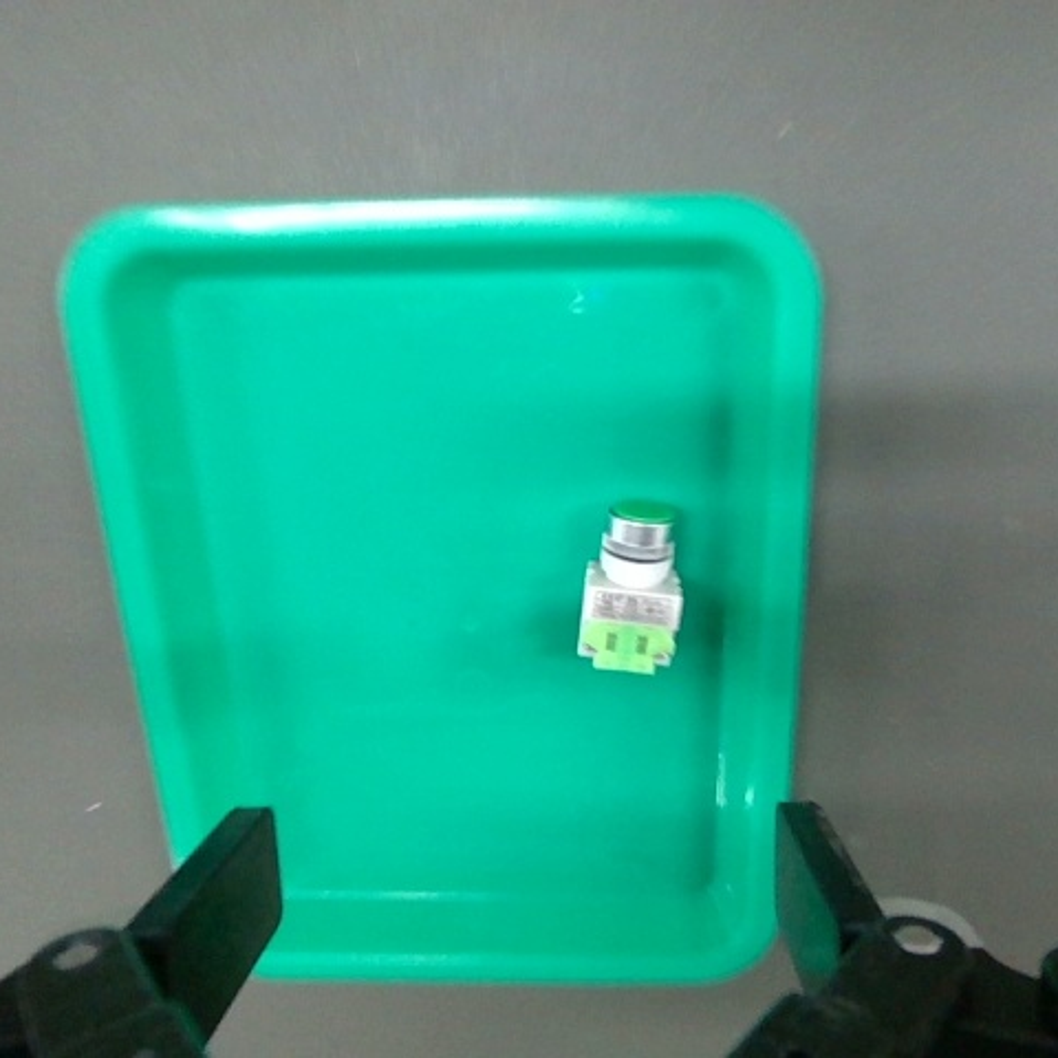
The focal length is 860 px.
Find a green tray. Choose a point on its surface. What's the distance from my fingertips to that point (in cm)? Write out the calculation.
Where the fingertips would meet: at (530, 861), depth ~ 16.4 cm
Green tray: at (369, 417), depth ~ 33.3 cm
Forward = object depth - fingertip depth = 33.3 - 16.4 = 16.9 cm
Right of the fingertips ~ -7.3 cm
Down from the fingertips ~ -10.9 cm
Total distance = sqrt(forward**2 + right**2 + down**2) = sqrt(16.9**2 + (-7.3)**2 + (-10.9)**2) = 21.4 cm
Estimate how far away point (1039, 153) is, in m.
0.30
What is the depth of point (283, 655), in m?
0.36
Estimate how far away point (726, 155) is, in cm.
30.0
